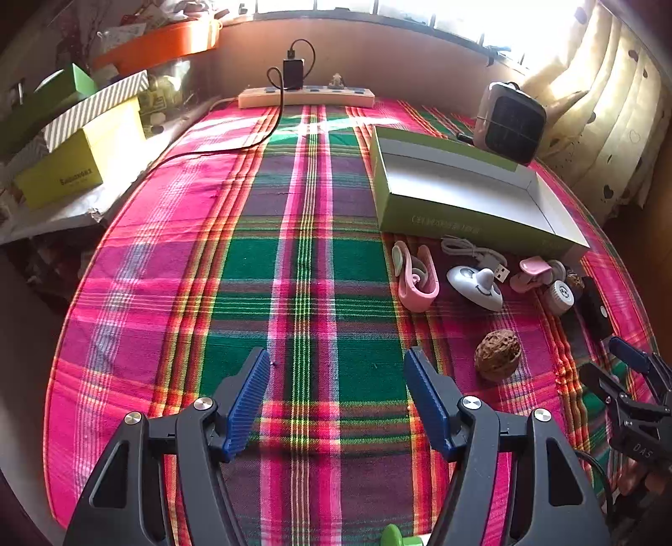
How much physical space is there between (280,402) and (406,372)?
65 mm

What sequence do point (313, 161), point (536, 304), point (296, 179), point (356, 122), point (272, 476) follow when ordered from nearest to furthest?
1. point (272, 476)
2. point (536, 304)
3. point (296, 179)
4. point (313, 161)
5. point (356, 122)

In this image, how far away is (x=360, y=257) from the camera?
0.589 feet

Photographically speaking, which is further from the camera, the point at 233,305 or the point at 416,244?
the point at 416,244

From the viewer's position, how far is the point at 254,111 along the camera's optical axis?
0.362 meters

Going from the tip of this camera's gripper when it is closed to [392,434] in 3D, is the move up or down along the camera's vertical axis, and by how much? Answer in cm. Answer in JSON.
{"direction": "down", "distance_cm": 4.1}

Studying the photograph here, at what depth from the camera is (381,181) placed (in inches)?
7.59

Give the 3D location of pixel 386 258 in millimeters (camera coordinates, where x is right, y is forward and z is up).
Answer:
(36, 181, 19)

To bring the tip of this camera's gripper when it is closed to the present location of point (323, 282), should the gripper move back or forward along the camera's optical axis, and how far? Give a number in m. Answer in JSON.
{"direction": "forward", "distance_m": 0.035}

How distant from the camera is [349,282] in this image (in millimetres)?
167

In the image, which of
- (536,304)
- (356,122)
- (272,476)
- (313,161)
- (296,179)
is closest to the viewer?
(272,476)

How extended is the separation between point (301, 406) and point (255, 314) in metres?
0.060

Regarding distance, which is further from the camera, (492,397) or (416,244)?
(416,244)

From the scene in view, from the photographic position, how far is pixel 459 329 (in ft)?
0.499

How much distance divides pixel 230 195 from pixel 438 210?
17.6cm

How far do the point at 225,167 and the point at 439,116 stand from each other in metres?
0.457

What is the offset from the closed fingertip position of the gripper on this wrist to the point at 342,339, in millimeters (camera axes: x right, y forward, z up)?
(4, 14, 4)

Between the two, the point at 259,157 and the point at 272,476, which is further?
the point at 259,157

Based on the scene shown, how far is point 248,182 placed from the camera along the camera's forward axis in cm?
22.4

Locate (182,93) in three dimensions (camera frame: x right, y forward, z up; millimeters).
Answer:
(-317, 353, 398)

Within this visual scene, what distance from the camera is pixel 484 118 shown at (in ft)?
0.946

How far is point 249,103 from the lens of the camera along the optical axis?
0.372m

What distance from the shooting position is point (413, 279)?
15.2 centimetres

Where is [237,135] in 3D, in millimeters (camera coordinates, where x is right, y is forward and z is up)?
(-134, 291, 204)

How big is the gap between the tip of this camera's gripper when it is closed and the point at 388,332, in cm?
3.6

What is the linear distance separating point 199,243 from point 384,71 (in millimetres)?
597

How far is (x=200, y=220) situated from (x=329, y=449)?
0.192 meters
